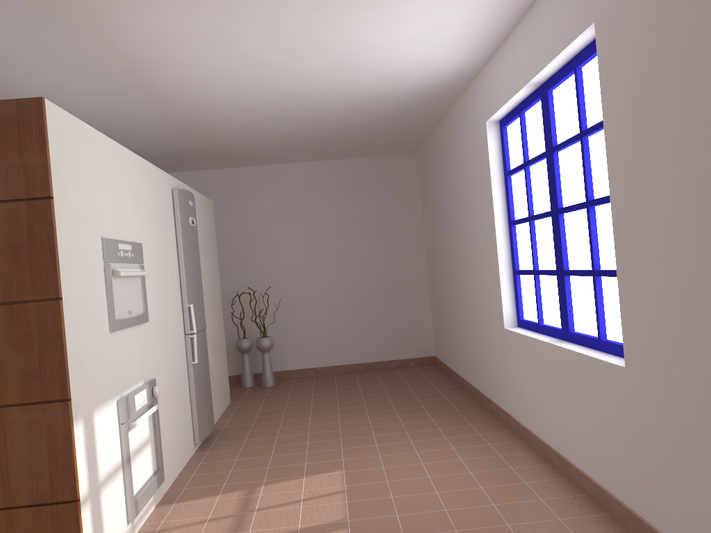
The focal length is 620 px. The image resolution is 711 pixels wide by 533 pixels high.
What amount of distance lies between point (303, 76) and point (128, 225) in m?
1.51

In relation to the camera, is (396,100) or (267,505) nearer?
(267,505)

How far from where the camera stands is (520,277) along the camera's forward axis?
4.20 m

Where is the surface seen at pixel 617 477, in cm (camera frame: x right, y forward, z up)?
(115, 270, -93)

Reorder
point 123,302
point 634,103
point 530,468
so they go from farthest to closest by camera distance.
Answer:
point 530,468, point 123,302, point 634,103

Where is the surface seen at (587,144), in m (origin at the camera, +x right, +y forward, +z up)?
(1.12, 2.97, 0.59)

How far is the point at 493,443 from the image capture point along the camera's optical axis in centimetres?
399

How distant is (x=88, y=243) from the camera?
277cm

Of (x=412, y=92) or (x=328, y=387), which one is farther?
(x=328, y=387)

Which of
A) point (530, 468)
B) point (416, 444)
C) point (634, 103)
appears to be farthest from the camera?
point (416, 444)

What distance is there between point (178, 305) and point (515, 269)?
2353 millimetres

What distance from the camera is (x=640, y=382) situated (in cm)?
242

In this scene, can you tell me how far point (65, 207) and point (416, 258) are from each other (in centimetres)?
507

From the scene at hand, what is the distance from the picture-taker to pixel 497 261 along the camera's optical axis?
428cm

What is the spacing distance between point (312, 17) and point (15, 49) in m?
1.55

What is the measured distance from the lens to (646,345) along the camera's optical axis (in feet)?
7.73

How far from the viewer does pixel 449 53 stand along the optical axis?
3832mm

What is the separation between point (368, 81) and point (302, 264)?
10.6ft

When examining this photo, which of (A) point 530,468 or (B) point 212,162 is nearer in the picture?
(A) point 530,468

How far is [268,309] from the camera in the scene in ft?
23.5

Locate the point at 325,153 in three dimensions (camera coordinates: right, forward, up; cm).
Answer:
(-32, 674, 124)

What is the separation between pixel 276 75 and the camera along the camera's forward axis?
13.0 feet

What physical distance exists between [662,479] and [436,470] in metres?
1.48
